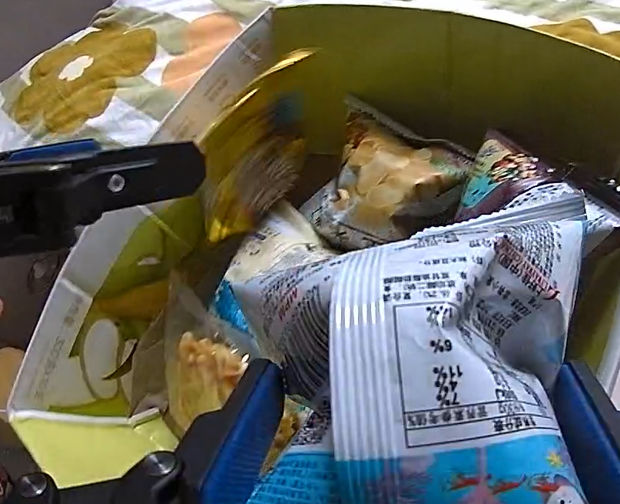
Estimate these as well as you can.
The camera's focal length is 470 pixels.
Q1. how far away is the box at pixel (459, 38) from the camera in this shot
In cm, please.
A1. I'd say 21.9 centimeters.

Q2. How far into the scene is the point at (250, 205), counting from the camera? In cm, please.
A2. The point at (250, 205) sits about 26.6 centimeters away.

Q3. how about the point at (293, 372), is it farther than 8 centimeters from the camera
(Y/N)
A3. Y.

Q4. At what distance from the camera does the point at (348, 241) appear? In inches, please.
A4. 9.4 inches or so.

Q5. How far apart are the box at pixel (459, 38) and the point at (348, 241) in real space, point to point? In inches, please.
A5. I'd say 4.8 inches.

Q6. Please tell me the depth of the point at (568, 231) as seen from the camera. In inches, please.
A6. 4.0 inches.

